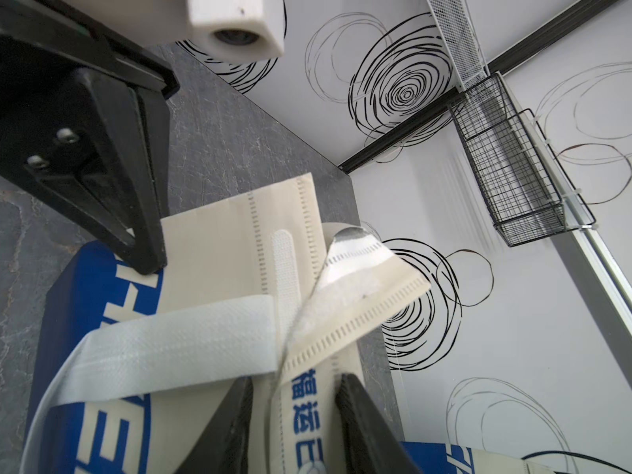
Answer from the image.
1. What distance separates the bag at (x=213, y=247) from the camera? Roughly is fine. Answer in a sentence.
That's 12 centimeters.
2. Find the distance between the spot at (x=43, y=107) and the camera. Roughly is fine. Answer in a sentence.
It's roughly 9 centimeters from the lens.
3. Find the depth of the spot at (x=333, y=306). Roughly is fine. Tell me briefly.
10 centimeters.
4. Give me the direct distance from the spot at (x=333, y=306) to the bag at (x=213, y=247). Roughly is fine. Tell me briefly.
Roughly 6 centimeters in a straight line.
5. Tell me the distance between the spot at (x=264, y=126) and the spot at (x=110, y=410). Roughly is fine. Tell me briefly.
Close to 56 centimeters.
6. Which sits closer to the camera, the spot at (x=302, y=160) or the spot at (x=133, y=202), in this frame? Answer in a sentence.
Pretty sure it's the spot at (x=133, y=202).
7. Which of these is closer to the viewer: the spot at (x=110, y=410) or the spot at (x=367, y=222)? Answer in a sentence.
I'd say the spot at (x=110, y=410).
